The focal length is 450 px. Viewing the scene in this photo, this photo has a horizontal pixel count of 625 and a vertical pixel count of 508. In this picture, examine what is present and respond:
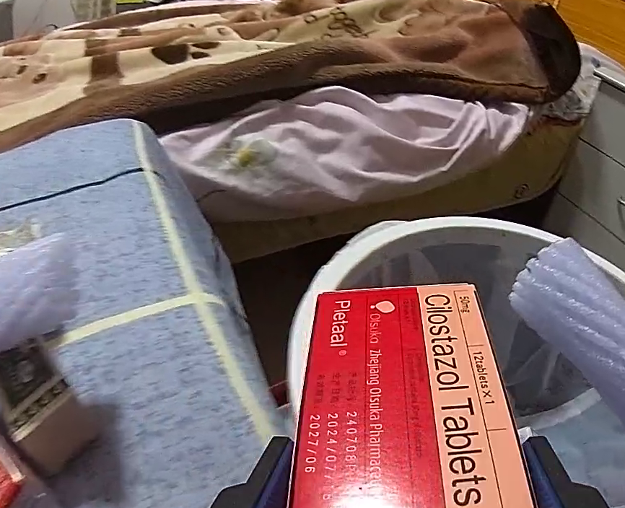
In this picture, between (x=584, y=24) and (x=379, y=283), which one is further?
(x=584, y=24)

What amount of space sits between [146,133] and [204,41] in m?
0.595

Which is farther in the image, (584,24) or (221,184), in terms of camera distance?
(584,24)

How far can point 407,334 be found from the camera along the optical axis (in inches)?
5.49

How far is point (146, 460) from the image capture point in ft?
0.495

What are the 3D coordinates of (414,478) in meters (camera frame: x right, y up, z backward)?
(0.023, -0.053, -0.094)

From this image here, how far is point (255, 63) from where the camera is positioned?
0.571 metres

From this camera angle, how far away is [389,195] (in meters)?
0.635

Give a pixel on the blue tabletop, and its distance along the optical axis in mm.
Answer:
[157, 284], 226 mm

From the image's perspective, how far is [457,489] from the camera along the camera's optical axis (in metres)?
0.089

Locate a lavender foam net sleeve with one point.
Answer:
[597,350]

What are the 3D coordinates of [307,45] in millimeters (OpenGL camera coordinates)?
(-21, 310, -612)

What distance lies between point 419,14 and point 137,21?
983 mm

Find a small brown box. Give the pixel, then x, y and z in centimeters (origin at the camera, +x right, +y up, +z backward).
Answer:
(41, 400), at (-10.4, -4.7, -13.6)

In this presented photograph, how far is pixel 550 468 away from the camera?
0.083 m

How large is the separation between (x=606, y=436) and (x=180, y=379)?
10.98 inches

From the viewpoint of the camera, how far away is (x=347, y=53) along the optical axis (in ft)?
2.156

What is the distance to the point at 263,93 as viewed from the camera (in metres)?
0.589

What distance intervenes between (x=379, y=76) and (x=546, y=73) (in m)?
0.358

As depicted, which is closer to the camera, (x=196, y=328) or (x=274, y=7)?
(x=196, y=328)
